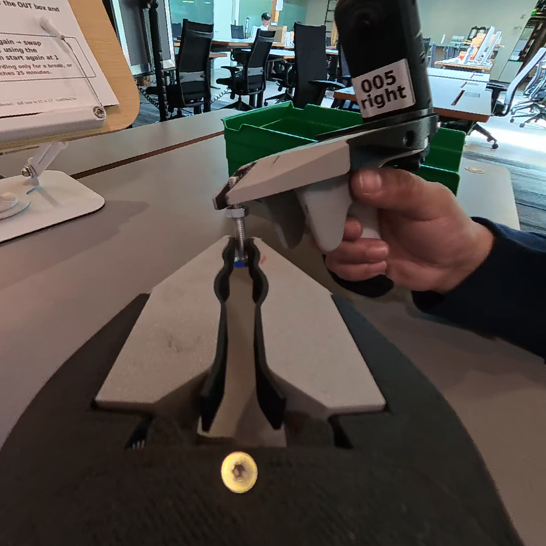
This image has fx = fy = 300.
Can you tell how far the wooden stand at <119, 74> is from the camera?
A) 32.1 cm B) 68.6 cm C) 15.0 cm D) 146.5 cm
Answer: A)
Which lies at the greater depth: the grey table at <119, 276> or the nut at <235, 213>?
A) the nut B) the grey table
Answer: B)
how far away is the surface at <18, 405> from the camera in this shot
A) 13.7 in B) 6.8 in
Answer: B)
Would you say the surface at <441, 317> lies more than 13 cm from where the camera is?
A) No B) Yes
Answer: B)
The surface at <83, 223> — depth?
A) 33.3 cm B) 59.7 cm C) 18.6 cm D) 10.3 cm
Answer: A)
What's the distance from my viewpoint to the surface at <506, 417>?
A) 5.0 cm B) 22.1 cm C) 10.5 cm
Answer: B)
